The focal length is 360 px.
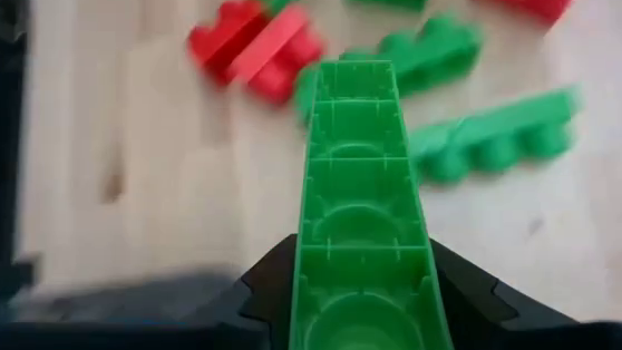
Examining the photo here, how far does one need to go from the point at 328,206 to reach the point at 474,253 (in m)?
0.173

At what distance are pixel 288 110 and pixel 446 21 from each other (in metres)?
0.126

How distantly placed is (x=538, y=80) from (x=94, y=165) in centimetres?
34.2

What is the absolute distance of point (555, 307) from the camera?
0.215 m

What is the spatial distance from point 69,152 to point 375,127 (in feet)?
0.944

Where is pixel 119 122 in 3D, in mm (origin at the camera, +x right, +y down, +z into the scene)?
(-156, -43, 301)

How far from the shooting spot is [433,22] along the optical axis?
24.6 centimetres

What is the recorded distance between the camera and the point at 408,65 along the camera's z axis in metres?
0.235

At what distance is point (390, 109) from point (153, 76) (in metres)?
0.250

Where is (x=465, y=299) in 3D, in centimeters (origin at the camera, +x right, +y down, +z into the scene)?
(2.9, 2.3, 6.6)

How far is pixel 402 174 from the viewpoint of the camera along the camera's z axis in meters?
0.095

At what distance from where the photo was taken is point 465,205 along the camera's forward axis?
0.238 metres

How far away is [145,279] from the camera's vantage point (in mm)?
268

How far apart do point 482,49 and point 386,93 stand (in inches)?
6.56

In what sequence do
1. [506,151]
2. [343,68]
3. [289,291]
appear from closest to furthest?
[289,291], [343,68], [506,151]

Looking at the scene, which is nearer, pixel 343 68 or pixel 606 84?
pixel 343 68

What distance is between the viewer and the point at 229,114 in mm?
284

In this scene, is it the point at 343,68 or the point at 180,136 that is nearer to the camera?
the point at 343,68

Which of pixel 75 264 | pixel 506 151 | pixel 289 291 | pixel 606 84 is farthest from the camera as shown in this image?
pixel 75 264

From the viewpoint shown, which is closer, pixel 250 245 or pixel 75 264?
pixel 250 245

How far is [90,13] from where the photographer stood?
33.0cm

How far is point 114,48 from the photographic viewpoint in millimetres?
317

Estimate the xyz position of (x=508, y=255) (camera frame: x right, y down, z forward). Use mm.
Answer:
(128, 52, 226)
